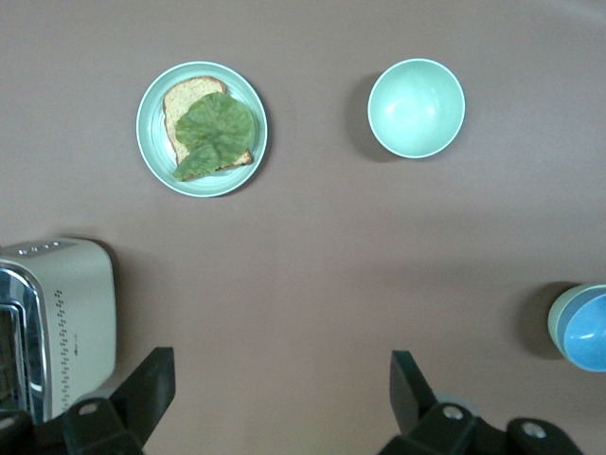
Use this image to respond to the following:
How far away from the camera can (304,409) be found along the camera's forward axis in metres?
0.636

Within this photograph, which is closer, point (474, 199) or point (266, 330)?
point (474, 199)

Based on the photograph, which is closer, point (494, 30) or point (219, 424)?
point (494, 30)

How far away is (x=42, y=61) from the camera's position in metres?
0.564

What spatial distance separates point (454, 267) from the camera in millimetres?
595

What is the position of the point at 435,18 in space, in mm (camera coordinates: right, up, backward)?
(193, 318, -543)

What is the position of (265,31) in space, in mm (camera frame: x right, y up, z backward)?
(-61, 302, -551)

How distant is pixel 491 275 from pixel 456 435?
0.566 meters

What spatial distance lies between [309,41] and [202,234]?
343 mm

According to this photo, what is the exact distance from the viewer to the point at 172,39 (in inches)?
21.86

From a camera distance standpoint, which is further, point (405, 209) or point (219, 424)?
point (219, 424)

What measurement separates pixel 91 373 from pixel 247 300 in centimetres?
25.3

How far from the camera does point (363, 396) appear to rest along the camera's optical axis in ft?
2.066

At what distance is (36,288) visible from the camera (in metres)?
0.436

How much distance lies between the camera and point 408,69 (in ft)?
1.698

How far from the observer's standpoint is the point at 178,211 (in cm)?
59.3

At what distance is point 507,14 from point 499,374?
22.49 inches

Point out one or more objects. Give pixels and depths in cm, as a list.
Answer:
- paler mint bowl (418, 107): 55.0 cm
- toaster (56, 321): 46.3 cm
